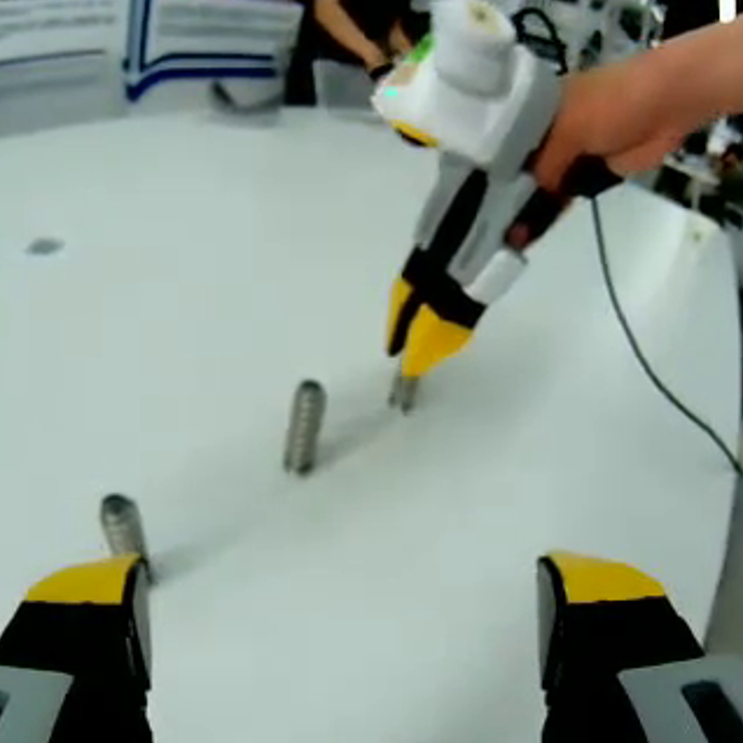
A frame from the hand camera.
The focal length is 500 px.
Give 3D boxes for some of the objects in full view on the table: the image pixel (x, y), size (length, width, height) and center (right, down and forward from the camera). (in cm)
1. silver metal bolt: [307, 414]; [1.6, 0.8, 5.6]; [-3.4, 3.3, 24.6] cm

